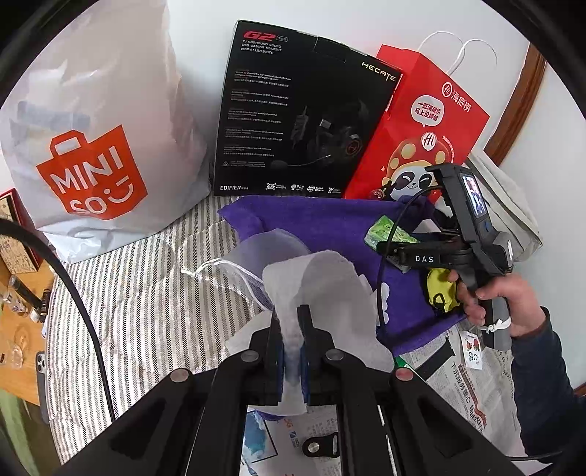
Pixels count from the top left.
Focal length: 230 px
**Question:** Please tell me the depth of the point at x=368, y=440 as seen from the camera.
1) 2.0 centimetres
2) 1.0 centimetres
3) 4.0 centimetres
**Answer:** 3)

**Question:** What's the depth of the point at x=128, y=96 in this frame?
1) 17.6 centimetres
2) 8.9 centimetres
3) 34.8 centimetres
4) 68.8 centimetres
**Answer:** 2)

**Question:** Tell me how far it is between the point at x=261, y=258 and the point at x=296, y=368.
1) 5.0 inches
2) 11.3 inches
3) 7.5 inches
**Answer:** 1)

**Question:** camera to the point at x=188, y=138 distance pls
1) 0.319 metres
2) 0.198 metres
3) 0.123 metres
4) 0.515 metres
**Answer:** 2)

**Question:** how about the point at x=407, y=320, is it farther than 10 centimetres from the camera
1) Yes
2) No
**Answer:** 1)

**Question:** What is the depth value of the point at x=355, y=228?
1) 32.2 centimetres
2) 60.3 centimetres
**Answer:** 1)

